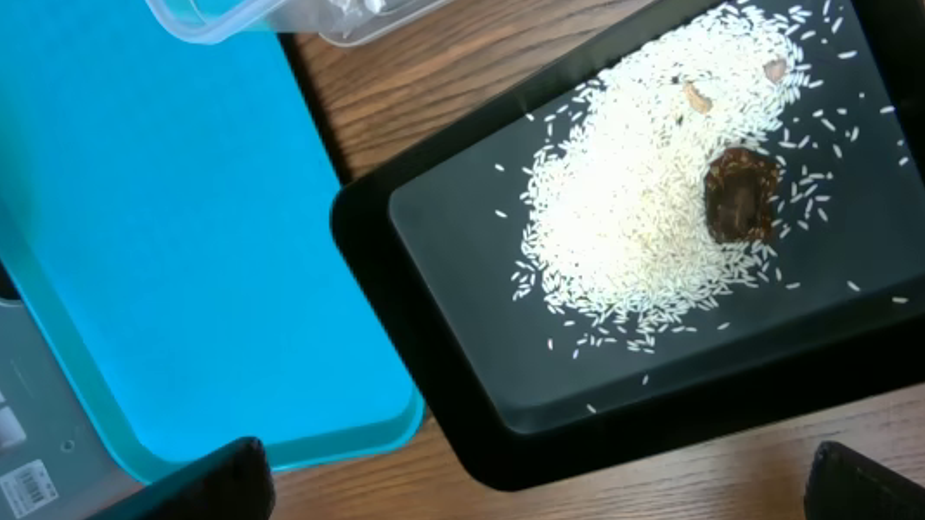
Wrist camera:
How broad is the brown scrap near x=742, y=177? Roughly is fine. 3 cm
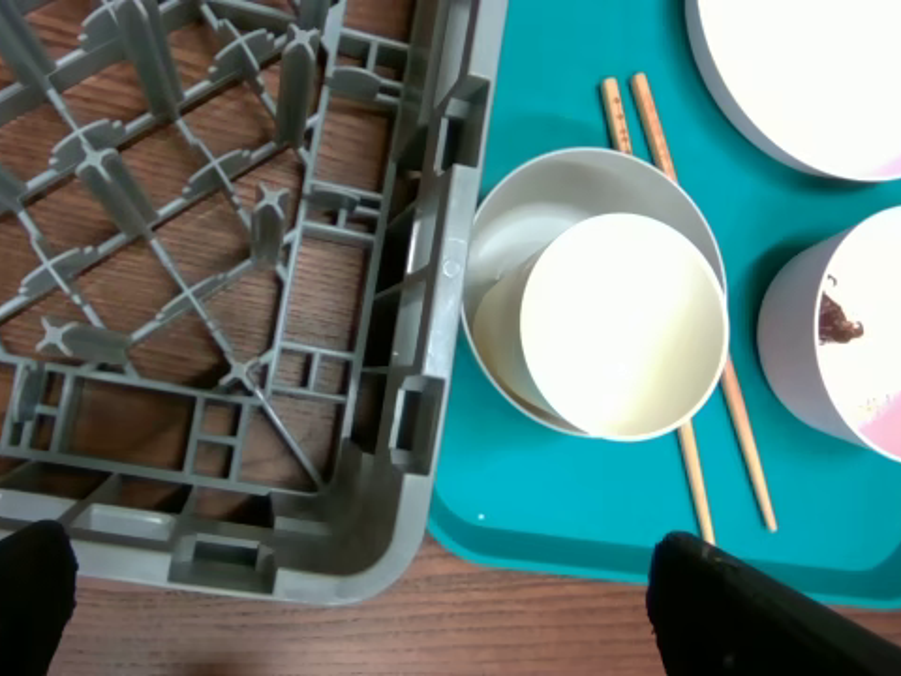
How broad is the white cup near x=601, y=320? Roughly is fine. 8 cm
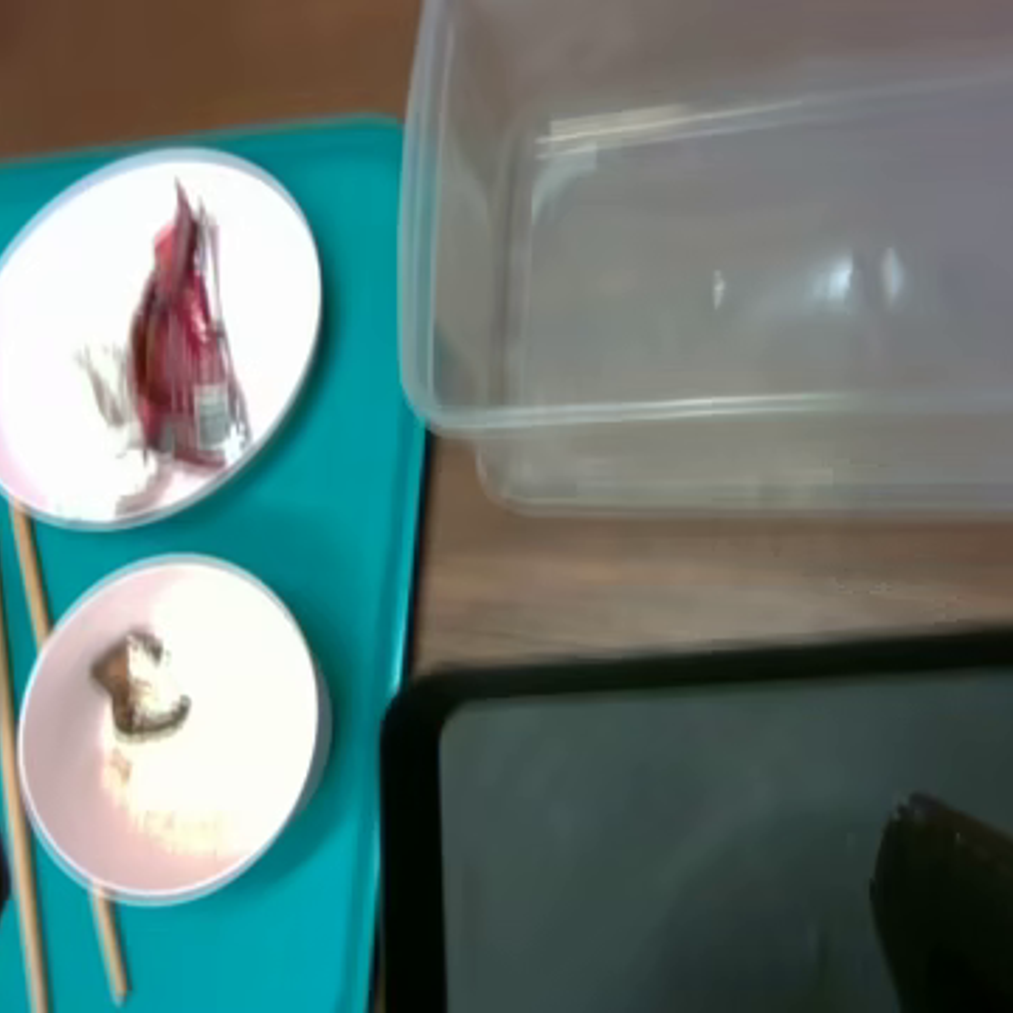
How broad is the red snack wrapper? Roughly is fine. 4 cm
